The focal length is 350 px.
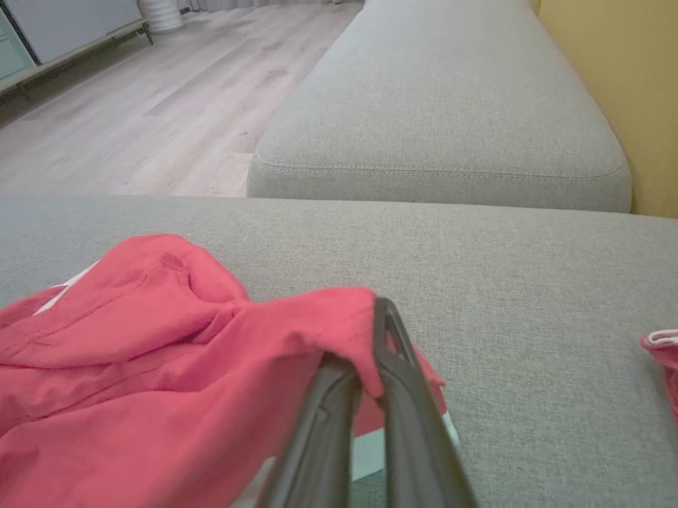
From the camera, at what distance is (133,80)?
2042 mm

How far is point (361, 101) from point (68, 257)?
0.441 meters

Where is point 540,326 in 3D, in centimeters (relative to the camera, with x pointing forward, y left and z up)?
(22.1, -13.5, -4.8)

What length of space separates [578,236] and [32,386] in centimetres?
39.8

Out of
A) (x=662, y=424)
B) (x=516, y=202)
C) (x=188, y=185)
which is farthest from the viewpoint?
(x=188, y=185)

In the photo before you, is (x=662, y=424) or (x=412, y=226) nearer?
(x=662, y=424)

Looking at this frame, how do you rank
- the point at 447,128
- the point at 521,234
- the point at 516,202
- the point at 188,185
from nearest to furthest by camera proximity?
the point at 521,234 → the point at 516,202 → the point at 447,128 → the point at 188,185

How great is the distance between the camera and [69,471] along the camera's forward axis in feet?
0.515

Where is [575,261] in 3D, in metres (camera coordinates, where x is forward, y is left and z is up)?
(0.266, -0.191, -0.005)

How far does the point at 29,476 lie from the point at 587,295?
0.345 meters

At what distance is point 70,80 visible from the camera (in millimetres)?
2196

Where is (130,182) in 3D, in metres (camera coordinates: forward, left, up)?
(1.223, 0.693, 0.236)

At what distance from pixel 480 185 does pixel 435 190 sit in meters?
0.058

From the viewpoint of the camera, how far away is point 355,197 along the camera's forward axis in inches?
19.35

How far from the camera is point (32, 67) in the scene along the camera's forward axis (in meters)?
1.863

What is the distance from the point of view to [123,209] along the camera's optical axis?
408 millimetres

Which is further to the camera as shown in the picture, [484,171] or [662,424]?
[484,171]

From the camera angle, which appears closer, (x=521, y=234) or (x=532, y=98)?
(x=521, y=234)

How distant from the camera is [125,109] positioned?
1.732 m

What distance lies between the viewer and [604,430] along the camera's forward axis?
0.553ft

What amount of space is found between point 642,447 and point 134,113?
1993mm

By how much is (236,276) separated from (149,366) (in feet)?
0.371

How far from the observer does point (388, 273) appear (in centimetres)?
27.1
